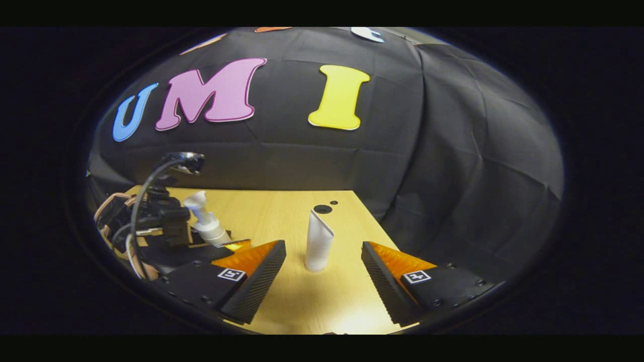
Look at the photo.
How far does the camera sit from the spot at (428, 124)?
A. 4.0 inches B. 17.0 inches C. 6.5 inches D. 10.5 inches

B.

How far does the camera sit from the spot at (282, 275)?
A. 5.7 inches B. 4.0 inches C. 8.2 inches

C.

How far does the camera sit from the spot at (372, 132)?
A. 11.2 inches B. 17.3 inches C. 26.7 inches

B.

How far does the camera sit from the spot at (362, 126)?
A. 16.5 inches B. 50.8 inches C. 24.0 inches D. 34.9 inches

A.

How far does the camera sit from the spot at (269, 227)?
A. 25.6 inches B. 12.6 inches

B.

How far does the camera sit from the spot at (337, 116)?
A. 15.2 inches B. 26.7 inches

A.

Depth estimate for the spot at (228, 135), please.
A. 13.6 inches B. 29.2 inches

A.

